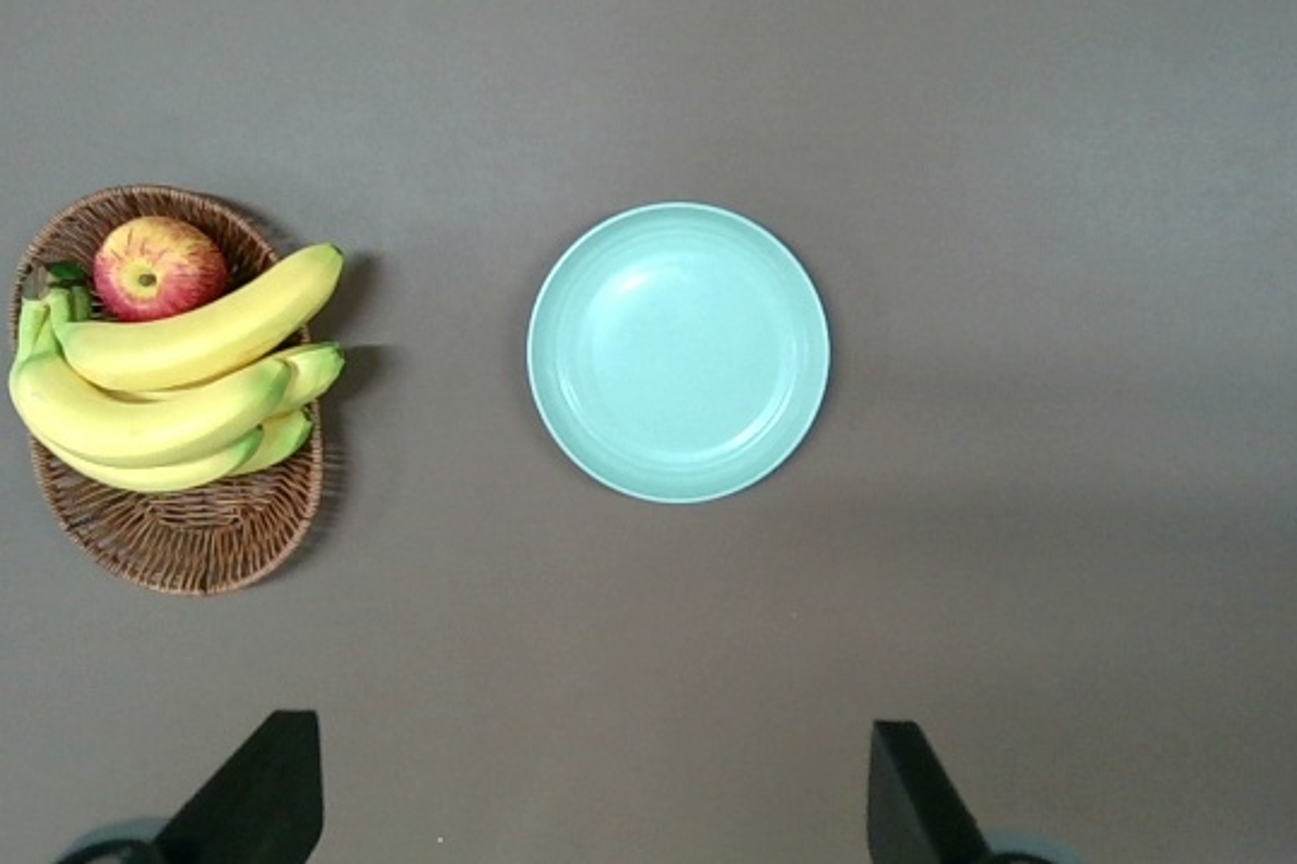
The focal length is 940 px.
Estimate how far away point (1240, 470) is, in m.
0.636
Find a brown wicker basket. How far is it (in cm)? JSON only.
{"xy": [210, 540], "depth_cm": 66.7}
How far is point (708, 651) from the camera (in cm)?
67.7
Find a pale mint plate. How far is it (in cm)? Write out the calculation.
Position in the image: (677, 323)
Endpoints: (528, 352), (828, 352)
Apparent size = 828 - 528 = 300 px
True size ≈ 19.9 cm
Distance = focal length * true size / apparent size = 940 * 19.9 / 300 = 62.4 cm
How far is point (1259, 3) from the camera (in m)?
0.584
